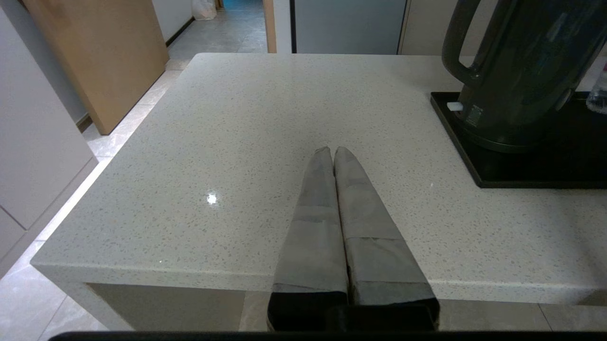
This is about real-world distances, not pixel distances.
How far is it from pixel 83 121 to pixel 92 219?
5.239 feet

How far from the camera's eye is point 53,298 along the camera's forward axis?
1.05 metres

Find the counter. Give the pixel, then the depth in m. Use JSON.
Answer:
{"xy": [284, 109], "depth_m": 0.551}

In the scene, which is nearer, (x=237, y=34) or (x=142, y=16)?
(x=142, y=16)

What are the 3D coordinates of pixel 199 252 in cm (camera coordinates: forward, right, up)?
(34.6, -11.6, -8.7)

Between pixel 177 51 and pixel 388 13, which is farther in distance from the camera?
pixel 177 51

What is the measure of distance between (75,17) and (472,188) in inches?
72.63

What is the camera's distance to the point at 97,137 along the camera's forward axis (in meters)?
1.69

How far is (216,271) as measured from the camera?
0.33 meters

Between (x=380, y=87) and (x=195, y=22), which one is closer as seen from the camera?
(x=380, y=87)

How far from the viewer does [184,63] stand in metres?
2.47

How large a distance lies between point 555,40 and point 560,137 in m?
0.18

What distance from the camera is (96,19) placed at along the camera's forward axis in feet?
5.25

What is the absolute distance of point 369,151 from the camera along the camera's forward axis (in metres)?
0.46

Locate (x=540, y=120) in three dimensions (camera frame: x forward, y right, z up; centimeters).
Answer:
(40.6, 31.6, 7.3)

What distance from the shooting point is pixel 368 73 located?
637 mm

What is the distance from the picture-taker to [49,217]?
50.82 inches

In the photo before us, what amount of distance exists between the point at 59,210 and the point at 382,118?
1472 mm
